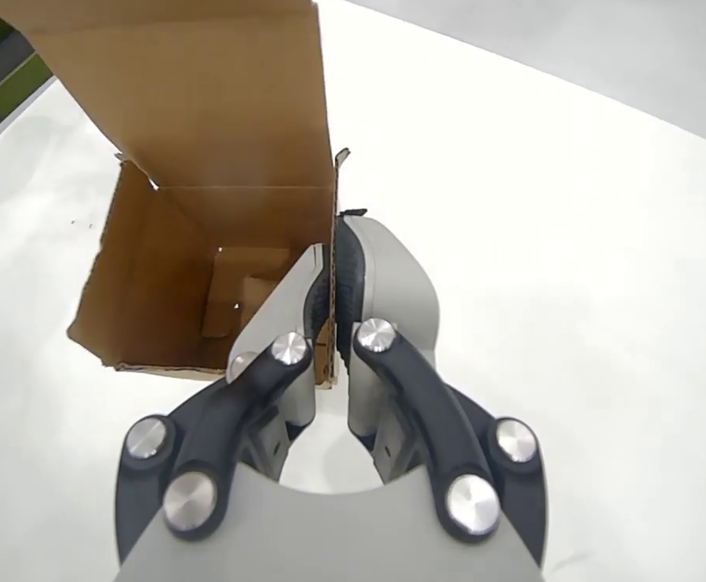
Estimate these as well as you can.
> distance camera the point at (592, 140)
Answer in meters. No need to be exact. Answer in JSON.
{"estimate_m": 0.28}
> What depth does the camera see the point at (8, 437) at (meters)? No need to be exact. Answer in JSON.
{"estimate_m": 0.29}
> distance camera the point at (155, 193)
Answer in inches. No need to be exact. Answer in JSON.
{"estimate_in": 8}
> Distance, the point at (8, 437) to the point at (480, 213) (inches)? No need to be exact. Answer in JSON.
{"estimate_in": 16}
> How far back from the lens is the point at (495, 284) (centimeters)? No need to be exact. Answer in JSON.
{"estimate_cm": 26}
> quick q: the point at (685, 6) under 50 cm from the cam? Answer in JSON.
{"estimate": false}
